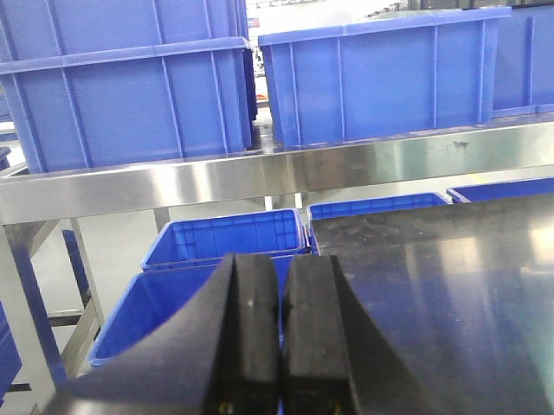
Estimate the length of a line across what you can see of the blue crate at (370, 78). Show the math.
Actual span: about 32.5 cm
Endpoints: (270, 92), (494, 63)
Span in pixels = sqrt((494 - 270)^2 + (92 - 63)^2) = 226 px
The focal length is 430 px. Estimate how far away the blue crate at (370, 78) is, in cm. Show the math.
Depth = focal length * actual span / span in pixels = 430 * 32.5 / 226 = 61.8 cm
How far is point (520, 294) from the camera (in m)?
0.39
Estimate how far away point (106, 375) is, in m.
0.07
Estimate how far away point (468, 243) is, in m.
0.49
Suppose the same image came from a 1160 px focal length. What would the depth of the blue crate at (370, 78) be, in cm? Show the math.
Depth = focal length * actual span / span in pixels = 1160 * 32.5 / 226 = 166.8 cm
